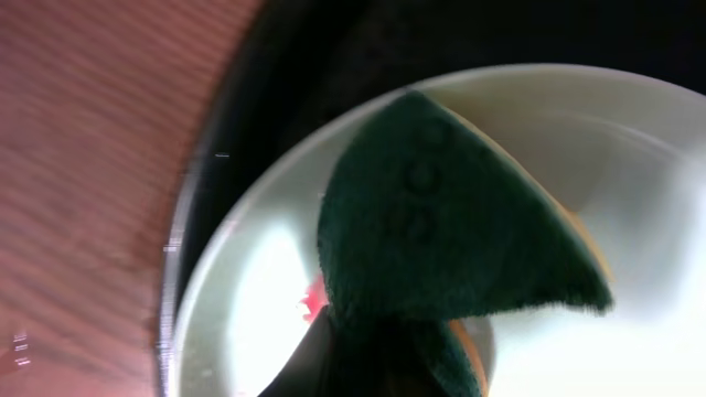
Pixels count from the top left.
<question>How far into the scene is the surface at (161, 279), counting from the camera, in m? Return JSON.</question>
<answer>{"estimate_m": 0.116}</answer>
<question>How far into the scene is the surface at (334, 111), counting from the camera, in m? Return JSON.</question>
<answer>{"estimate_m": 0.102}</answer>
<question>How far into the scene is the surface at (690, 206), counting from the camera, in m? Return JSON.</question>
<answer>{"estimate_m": 0.101}</answer>
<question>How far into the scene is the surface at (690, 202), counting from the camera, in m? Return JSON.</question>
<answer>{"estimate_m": 0.101}</answer>
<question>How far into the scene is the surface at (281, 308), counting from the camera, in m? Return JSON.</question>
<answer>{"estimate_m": 0.112}</answer>
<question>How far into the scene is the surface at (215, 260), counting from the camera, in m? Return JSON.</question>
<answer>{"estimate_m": 0.109}</answer>
